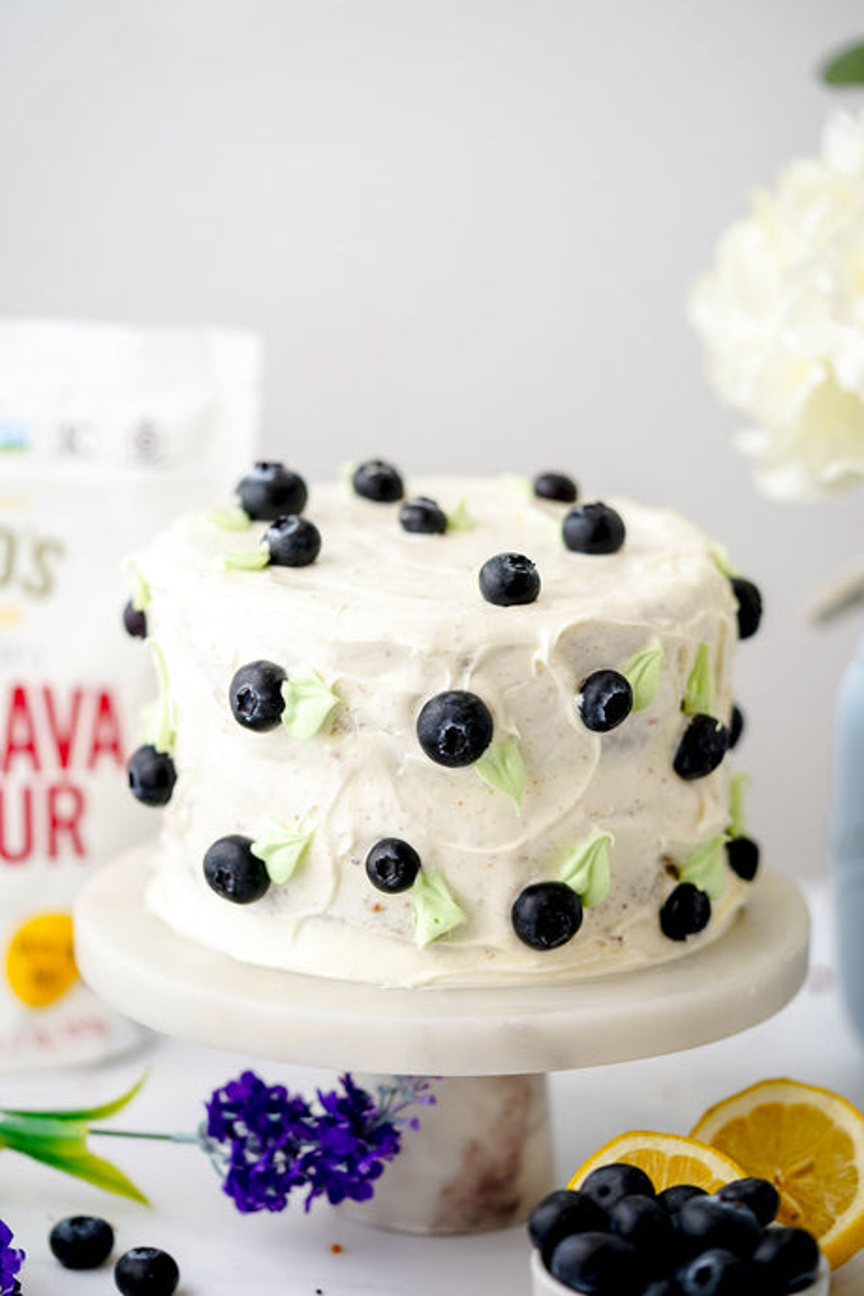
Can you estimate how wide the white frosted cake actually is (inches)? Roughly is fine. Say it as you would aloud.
Six inches
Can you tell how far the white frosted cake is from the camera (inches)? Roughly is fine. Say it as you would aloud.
Twenty-eight inches
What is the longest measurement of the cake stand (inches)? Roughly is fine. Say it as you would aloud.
Eight inches
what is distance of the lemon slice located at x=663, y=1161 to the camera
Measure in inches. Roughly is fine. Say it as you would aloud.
Twenty-nine inches
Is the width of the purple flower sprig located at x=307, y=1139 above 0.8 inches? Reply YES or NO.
YES
